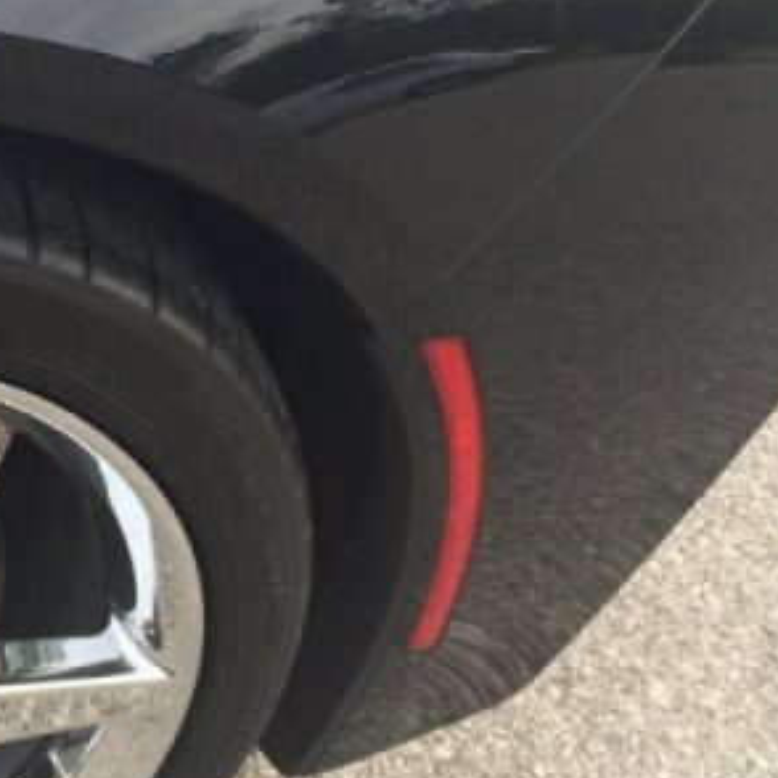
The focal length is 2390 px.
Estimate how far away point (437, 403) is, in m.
1.18
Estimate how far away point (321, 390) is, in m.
1.20
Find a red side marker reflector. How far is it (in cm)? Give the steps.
Position in the image: (459, 482)
Opposite edges: (440, 639), (461, 340)
Apparent span = √((461 − 440)² + (639 − 340)²) = 300 px
Real span ≈ 15.1 cm
Depth = focal length × real span ÷ apparent span = 2390 × 15.1 ÷ 300 = 120.3 cm
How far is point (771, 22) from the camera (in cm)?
117.6
